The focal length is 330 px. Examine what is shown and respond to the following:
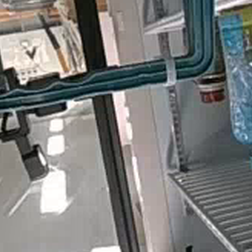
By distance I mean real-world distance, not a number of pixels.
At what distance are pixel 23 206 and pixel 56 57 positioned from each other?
331 millimetres

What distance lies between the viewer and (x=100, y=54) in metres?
0.632

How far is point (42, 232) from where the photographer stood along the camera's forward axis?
0.736 meters

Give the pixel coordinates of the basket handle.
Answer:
(106, 83)

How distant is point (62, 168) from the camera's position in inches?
28.17

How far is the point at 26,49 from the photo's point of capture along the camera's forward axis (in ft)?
2.244

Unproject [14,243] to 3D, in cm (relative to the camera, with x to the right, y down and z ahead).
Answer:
(-24.7, 25.9, 73.3)

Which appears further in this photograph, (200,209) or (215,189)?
(215,189)

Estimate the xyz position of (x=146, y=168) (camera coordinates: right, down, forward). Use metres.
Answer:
(0.039, 0.083, 0.675)

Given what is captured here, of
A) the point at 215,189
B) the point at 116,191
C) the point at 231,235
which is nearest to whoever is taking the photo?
the point at 231,235

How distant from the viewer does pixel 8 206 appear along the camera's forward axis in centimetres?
71.7

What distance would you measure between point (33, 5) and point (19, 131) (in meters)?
0.316

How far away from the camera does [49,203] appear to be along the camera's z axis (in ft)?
2.382

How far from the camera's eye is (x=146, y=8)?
0.617 m

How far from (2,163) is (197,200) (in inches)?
16.03

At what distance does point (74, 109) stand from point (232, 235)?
39.0cm

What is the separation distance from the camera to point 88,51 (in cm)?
63.1

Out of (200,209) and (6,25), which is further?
(6,25)
